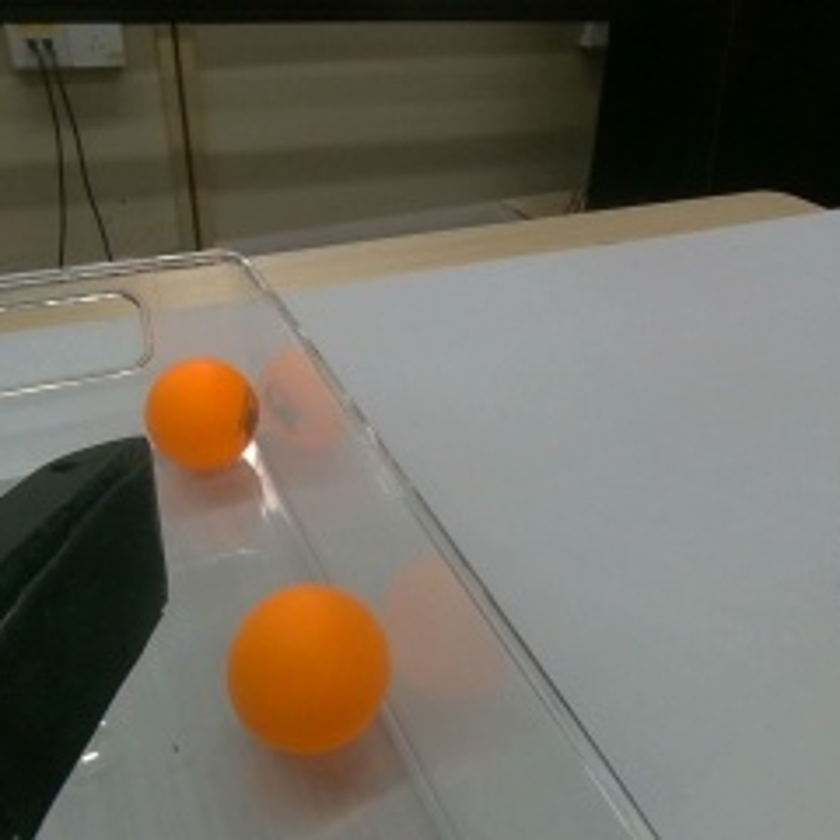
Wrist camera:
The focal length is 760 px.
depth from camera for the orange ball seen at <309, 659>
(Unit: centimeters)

18.3 centimeters

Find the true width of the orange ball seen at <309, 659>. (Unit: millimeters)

39 millimeters

